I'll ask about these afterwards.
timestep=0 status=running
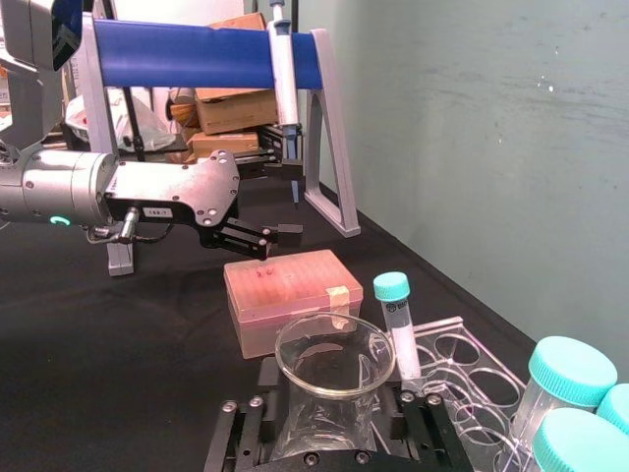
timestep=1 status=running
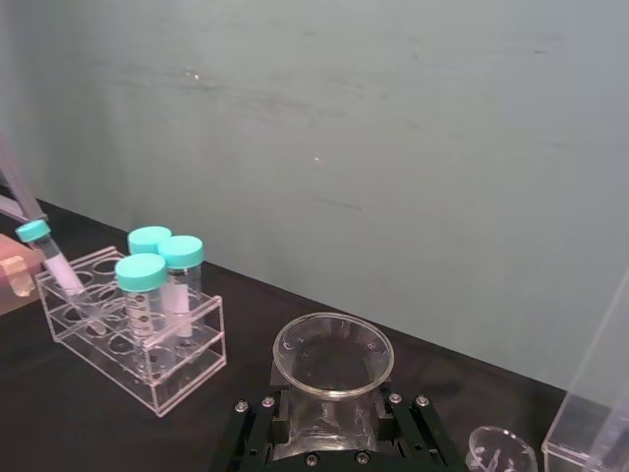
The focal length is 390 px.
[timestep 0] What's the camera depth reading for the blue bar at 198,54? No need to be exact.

17in

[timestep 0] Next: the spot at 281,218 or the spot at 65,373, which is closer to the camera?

the spot at 65,373

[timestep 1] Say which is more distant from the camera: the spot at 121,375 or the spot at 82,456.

the spot at 121,375

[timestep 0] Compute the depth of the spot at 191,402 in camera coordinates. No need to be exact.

12in

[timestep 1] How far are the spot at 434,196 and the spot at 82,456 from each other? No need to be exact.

25in

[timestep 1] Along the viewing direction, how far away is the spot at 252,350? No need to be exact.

15in

